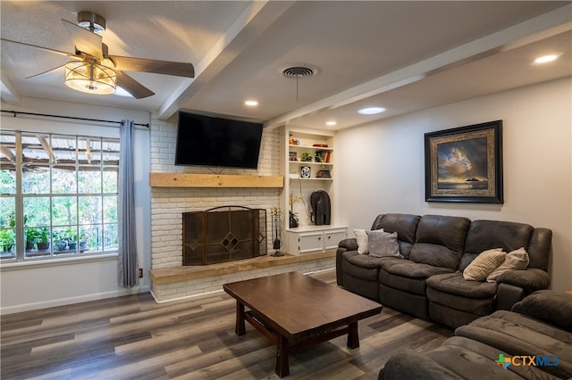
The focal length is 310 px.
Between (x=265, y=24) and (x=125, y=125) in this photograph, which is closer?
(x=265, y=24)

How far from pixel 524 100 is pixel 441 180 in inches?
46.4

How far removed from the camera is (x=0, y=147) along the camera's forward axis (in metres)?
3.48

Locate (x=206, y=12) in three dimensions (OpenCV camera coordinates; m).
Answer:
(-0.50, -1.11, 1.90)

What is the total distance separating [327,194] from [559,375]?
13.5 feet

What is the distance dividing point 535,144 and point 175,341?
13.1 ft

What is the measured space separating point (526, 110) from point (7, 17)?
4397 millimetres

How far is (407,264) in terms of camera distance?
11.2ft

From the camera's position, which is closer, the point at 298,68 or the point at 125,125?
the point at 298,68

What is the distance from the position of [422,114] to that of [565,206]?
6.10 ft

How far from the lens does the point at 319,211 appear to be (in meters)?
5.36

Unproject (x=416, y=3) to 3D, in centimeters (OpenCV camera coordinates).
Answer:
(76, -108, 176)

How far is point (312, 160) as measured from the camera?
214 inches

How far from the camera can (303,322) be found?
2.15 meters

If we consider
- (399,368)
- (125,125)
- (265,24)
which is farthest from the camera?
(125,125)

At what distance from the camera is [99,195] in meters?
4.00

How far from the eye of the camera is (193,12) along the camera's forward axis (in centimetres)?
192

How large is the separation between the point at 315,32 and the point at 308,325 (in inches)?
79.3

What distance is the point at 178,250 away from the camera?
427 cm

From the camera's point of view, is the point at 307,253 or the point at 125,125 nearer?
the point at 125,125

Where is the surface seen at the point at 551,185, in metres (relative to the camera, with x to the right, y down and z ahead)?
(2.59, -0.04, 2.97)

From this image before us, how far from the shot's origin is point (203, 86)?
2.81 metres

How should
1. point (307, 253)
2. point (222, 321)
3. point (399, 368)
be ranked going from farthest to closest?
point (307, 253) → point (222, 321) → point (399, 368)
